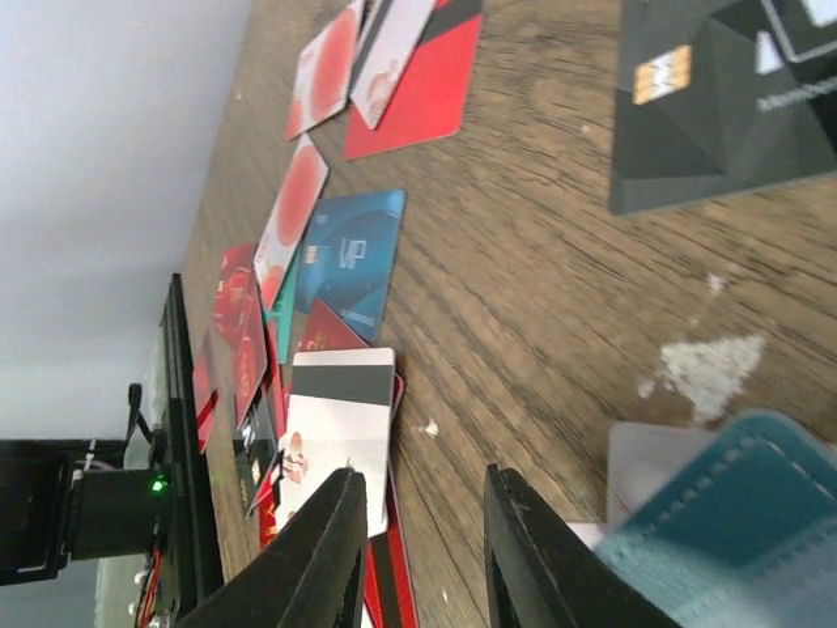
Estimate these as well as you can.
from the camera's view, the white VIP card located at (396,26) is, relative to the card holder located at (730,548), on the left.
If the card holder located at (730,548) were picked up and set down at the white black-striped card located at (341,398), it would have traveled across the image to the left.
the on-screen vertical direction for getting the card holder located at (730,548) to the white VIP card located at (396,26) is up
